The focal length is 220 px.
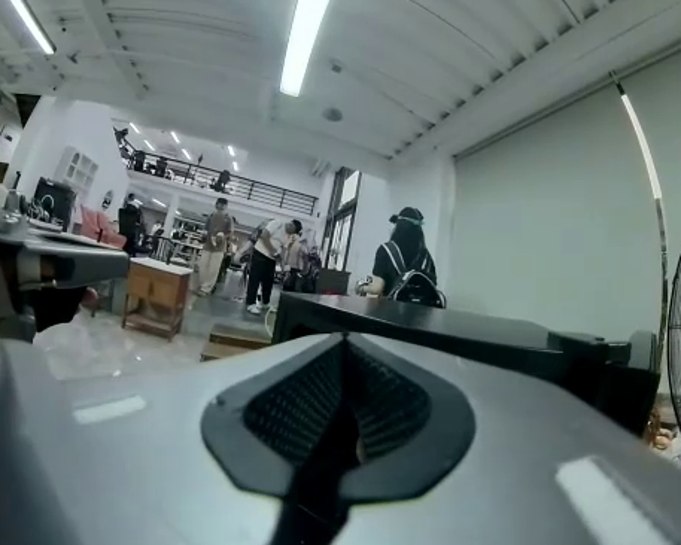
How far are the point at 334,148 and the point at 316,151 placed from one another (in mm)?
262

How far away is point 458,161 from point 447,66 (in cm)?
106.6

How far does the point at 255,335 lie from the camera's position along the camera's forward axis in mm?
2504

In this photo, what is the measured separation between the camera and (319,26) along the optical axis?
875 mm

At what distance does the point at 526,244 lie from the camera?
1.436 meters

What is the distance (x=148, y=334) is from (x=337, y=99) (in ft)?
10.791

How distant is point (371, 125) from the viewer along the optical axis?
2341 mm

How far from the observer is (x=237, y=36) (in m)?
1.204

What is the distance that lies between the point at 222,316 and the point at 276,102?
9.046 feet

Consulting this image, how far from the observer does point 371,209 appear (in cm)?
364.3

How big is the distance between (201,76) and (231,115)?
2.191 feet

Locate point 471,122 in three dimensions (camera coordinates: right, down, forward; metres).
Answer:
(1.240, -1.348, 1.596)

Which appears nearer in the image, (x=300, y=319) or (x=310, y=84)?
(x=300, y=319)

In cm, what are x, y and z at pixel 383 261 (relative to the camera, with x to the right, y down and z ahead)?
(28.5, -6.9, 146.5)

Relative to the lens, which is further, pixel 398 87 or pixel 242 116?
pixel 242 116

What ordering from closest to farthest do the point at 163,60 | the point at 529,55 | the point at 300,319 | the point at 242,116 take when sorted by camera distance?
the point at 300,319 < the point at 529,55 < the point at 163,60 < the point at 242,116

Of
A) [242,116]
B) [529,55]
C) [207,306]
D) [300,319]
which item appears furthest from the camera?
[207,306]

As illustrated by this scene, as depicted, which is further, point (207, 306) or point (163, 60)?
point (207, 306)

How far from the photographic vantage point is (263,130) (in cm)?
253.5

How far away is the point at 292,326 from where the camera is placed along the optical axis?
0.302 metres

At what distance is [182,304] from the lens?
2333 mm

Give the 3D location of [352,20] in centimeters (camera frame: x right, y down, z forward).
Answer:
(7.4, -183.4, 101.0)

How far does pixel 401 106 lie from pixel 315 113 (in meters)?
1.060
